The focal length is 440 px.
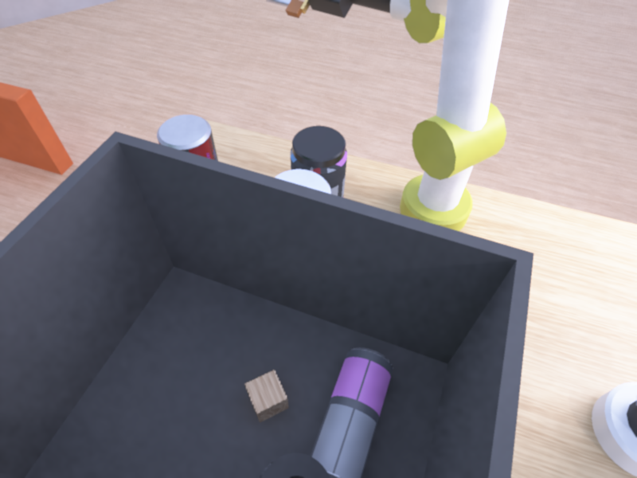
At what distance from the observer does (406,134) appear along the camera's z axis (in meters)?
2.18

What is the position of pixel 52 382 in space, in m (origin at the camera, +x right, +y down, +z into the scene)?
(-0.266, 0.143, 0.436)

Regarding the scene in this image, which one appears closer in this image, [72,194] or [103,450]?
[72,194]

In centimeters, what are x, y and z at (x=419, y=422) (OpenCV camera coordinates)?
(11.0, 20.0, 47.8)

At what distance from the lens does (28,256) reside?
0.36 metres

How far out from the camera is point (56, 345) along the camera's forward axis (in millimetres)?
426

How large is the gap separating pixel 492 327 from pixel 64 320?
39.6 cm

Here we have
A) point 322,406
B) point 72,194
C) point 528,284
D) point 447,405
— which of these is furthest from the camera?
point 322,406

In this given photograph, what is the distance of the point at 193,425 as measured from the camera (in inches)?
18.59

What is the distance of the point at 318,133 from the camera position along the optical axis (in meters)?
0.58

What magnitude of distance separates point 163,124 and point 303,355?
0.37 metres

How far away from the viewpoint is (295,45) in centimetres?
266.9

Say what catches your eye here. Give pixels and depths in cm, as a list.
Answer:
- cube (267, 395): 45.9 cm
- can (353, 413): 43.1 cm

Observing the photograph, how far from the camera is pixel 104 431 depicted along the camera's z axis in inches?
18.40

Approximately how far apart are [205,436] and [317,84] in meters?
2.23

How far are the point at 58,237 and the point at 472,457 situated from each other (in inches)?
14.89

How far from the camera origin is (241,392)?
0.49 meters

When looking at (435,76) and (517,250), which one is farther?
(435,76)
